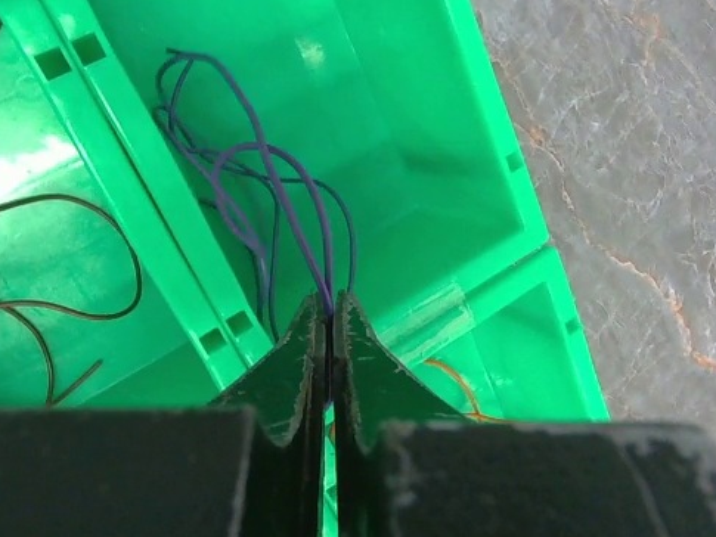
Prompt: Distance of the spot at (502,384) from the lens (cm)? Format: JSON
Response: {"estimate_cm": 30.6}

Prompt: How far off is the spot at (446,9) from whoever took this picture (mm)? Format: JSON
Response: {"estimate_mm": 186}

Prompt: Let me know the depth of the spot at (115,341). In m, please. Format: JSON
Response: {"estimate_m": 0.237}

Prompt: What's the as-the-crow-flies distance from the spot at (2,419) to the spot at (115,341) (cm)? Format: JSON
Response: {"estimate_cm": 21.9}

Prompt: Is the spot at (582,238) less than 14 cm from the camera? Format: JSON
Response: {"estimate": false}

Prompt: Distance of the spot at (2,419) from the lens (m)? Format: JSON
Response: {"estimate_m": 0.034}

